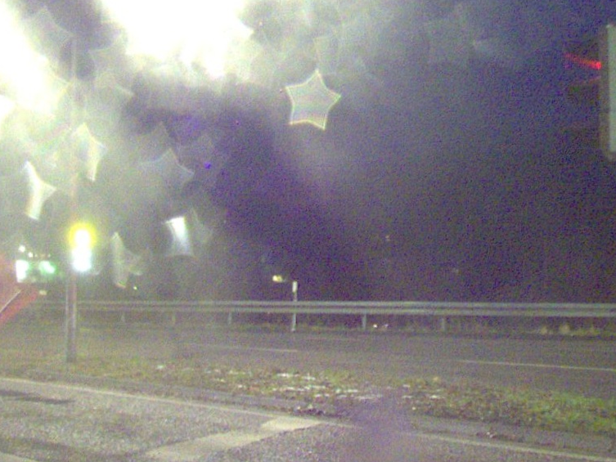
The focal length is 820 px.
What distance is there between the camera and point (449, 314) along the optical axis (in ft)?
65.5

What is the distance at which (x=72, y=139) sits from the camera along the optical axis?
1212 centimetres

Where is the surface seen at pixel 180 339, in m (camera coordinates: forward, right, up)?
(18.82, -2.99, -2.47)

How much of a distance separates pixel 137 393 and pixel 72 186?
152 inches

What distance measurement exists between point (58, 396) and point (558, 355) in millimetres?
8422

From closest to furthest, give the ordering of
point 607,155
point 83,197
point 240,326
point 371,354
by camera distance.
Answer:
point 607,155, point 83,197, point 371,354, point 240,326

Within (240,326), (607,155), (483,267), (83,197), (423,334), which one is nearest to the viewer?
(607,155)

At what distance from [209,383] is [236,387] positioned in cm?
47

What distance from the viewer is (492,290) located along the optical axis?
78.6 ft

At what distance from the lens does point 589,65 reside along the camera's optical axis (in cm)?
774

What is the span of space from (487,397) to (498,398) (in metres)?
0.10

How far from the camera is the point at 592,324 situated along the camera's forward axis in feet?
69.7

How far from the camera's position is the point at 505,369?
12114mm

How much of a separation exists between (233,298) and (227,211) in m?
28.3

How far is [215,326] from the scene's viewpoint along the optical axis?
23.0 metres

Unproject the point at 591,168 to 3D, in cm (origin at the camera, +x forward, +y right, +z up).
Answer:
(770, 256, 55)

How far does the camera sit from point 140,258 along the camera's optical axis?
78200 millimetres

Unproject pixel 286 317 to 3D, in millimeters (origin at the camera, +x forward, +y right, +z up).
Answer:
(25395, -683, -2642)

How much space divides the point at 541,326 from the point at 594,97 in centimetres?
1635

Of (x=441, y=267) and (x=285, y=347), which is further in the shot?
(x=441, y=267)

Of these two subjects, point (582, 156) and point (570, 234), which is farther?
point (570, 234)

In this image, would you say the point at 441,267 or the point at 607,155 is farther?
the point at 441,267

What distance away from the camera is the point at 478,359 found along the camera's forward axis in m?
13.7
